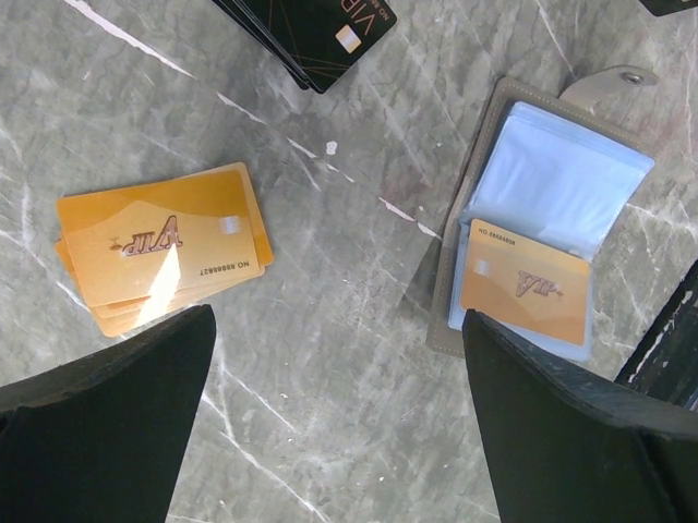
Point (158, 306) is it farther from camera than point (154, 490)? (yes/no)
yes
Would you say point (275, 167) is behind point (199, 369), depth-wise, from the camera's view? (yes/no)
yes
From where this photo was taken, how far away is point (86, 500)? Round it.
0.08 m
